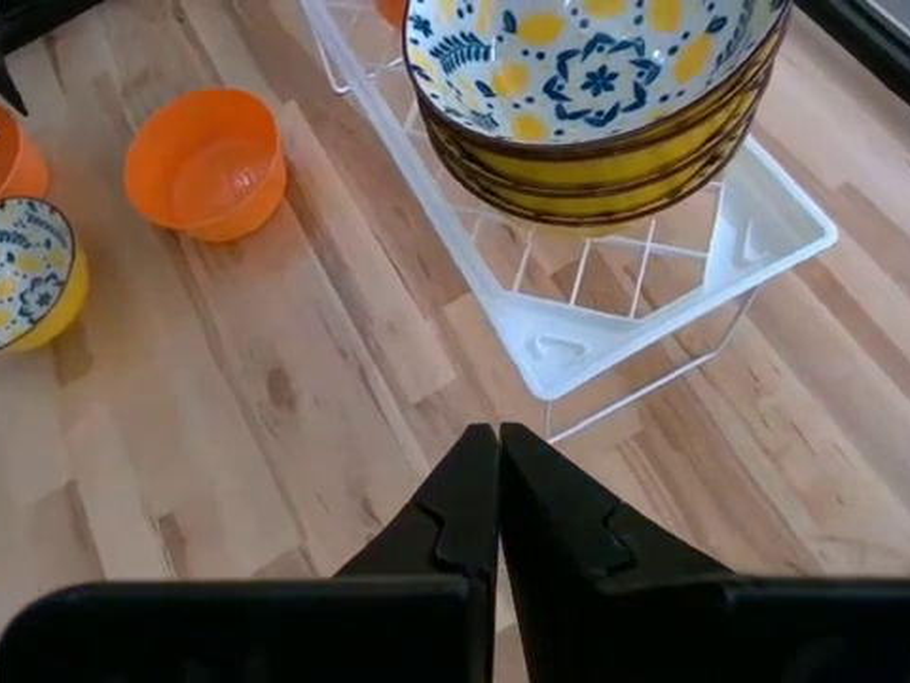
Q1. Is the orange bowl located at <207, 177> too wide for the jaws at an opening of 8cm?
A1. yes

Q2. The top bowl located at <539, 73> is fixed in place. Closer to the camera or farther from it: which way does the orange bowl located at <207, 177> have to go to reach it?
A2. closer

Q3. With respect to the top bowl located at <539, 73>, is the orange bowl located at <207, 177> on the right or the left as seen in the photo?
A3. left

